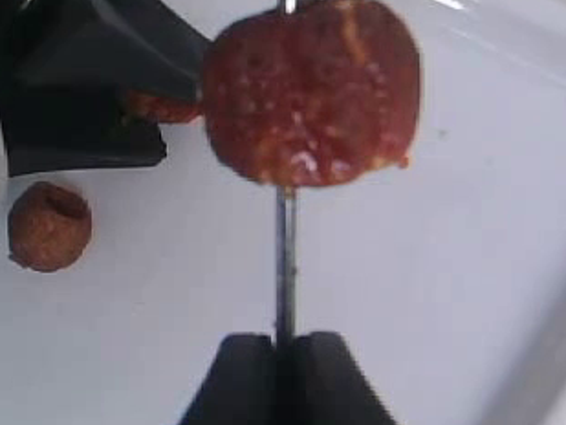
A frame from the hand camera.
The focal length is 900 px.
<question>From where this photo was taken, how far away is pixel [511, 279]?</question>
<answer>21.8 cm</answer>
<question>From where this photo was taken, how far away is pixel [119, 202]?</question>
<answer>26.6 cm</answer>
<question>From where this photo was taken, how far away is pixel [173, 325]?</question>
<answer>25.1 cm</answer>
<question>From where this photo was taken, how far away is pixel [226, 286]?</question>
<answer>24.7 cm</answer>
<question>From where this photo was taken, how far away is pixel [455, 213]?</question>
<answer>22.5 cm</answer>
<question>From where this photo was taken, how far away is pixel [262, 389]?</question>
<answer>10.0 cm</answer>
